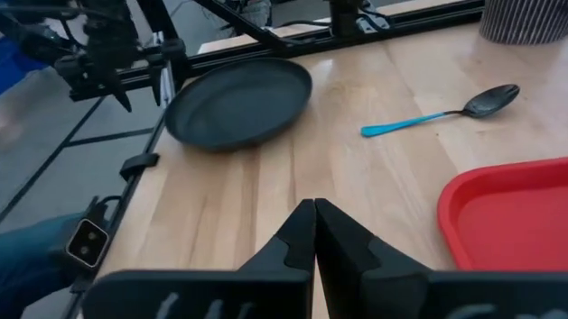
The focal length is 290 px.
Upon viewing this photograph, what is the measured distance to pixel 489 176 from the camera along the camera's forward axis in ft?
0.964

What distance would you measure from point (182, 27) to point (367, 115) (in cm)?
291.2

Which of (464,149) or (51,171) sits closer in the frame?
(464,149)

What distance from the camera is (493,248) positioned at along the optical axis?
260 mm

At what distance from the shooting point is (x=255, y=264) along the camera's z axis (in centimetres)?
6.0

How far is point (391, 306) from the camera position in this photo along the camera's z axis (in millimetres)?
45

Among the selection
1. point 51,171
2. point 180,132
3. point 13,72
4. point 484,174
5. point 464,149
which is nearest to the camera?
point 484,174

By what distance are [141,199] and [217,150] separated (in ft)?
0.408

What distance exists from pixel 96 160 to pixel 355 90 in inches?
92.17

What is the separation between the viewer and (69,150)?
243.3cm

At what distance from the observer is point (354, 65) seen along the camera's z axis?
0.543 metres

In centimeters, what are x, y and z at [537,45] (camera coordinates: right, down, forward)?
(40.9, -18.4, 46.5)

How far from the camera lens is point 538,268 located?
241 mm

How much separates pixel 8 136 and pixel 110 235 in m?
3.538

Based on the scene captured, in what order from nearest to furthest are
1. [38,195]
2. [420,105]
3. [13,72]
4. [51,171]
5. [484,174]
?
[484,174] < [420,105] < [38,195] < [51,171] < [13,72]

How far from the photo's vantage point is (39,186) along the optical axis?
2.145 meters

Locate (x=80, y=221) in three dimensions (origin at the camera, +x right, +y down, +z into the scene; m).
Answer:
(-0.229, 0.070, 0.325)

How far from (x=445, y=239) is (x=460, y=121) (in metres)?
0.198

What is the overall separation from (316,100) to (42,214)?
2219 millimetres

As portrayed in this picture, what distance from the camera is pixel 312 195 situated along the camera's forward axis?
34.5 cm

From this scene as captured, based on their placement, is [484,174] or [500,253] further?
[484,174]

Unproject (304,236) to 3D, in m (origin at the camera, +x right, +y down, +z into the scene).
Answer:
(0.005, 0.019, 0.073)

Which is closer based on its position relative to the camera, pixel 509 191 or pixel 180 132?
pixel 509 191
